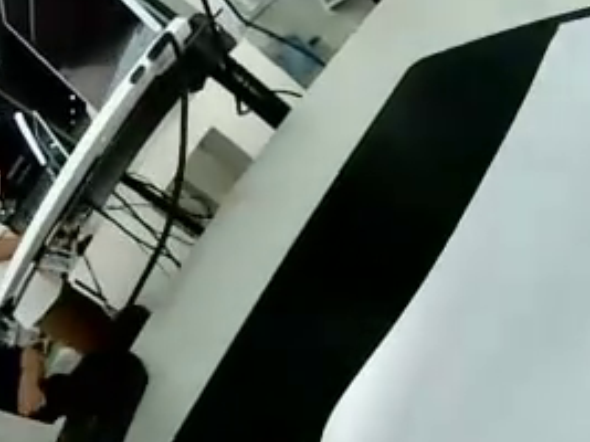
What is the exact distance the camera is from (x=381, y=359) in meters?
0.139

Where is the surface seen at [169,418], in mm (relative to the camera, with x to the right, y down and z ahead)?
(-69, 105, 228)

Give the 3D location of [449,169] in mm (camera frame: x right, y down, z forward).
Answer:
(61, -22, 177)

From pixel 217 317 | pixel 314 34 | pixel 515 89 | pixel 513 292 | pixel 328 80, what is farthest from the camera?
pixel 314 34

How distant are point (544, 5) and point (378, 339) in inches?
7.68

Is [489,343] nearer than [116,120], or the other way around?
[489,343]

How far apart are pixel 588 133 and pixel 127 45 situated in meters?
0.376

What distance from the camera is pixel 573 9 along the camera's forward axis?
18.0cm

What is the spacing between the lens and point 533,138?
0.147 meters

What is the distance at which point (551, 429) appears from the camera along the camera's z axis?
0.264 ft

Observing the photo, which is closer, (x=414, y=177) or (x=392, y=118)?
(x=414, y=177)

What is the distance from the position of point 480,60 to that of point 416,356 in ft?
0.533

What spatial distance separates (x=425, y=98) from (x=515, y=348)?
0.542ft

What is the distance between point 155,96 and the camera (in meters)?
0.364

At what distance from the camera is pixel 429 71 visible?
0.835 feet

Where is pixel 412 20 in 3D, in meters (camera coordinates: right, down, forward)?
(0.092, -0.165, 0.347)

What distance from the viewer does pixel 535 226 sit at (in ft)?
0.401

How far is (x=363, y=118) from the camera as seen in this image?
0.286 metres

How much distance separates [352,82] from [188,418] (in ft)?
0.878

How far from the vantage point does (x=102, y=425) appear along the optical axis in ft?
0.885

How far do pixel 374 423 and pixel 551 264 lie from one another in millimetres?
67

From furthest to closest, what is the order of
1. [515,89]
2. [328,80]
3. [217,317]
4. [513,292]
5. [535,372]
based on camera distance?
[328,80] → [217,317] → [515,89] → [513,292] → [535,372]

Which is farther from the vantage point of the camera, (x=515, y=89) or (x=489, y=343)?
(x=515, y=89)
